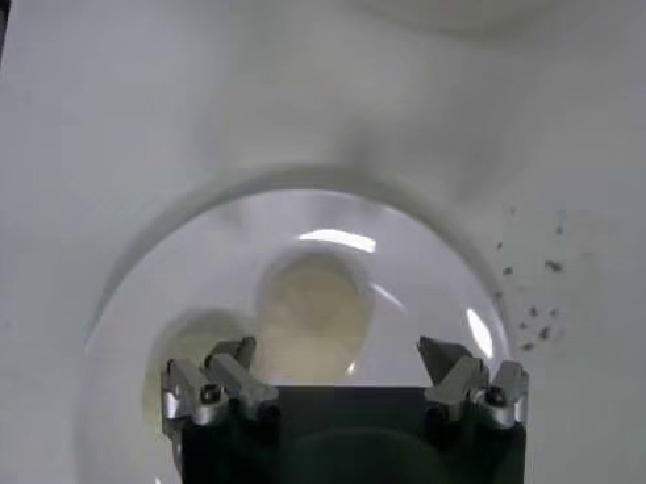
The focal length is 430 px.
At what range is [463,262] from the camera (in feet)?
1.065

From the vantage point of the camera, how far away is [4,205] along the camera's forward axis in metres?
0.302

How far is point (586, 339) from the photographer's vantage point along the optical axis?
1.186 feet

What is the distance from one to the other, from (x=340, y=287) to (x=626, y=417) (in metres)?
0.274

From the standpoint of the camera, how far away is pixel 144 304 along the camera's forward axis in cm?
29.9

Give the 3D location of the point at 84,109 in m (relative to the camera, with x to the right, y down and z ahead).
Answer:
(-0.174, -0.096, 0.311)

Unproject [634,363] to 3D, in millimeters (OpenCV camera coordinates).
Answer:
(266, 104, 367)

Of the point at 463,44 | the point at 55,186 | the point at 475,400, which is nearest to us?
the point at 475,400

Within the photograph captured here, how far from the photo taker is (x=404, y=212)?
343 millimetres

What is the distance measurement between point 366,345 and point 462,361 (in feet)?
0.487

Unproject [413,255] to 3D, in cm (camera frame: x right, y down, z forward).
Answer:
(6.8, 1.0, 32.6)

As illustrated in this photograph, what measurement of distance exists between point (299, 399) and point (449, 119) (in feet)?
0.887

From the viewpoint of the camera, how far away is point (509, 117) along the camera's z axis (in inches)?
14.01

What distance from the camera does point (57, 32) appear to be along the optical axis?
30.9cm

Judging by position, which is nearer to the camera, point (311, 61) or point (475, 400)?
point (475, 400)

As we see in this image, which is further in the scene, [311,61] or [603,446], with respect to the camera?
[603,446]

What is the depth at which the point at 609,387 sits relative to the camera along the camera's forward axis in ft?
1.193

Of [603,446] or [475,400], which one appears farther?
[603,446]

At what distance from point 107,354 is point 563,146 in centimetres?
39.1

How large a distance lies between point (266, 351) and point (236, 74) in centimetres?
21.1

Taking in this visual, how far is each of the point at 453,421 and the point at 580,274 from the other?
27.6 centimetres

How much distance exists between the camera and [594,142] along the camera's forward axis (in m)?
0.366

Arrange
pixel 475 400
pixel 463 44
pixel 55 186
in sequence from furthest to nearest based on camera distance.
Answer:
pixel 463 44, pixel 55 186, pixel 475 400
